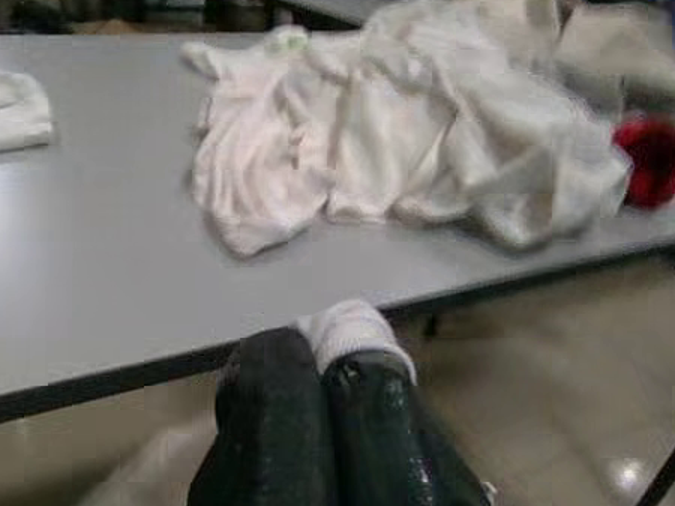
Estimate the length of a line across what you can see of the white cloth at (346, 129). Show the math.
Actual size ~ 28.4 cm
Edges: (203, 140), (591, 111)
Size in the image = sqrt((591 - 203)**2 + (140 - 111)**2) = 389 px
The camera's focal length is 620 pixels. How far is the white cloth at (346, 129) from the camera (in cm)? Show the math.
Distance = focal length * actual size / size in the image = 620 * 28.4 / 389 = 45.3 cm
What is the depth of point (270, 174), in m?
0.459
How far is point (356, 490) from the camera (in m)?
0.064
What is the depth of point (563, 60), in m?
0.642
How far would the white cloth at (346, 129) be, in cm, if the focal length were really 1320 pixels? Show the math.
Distance = focal length * actual size / size in the image = 1320 * 28.4 / 389 = 96.4 cm
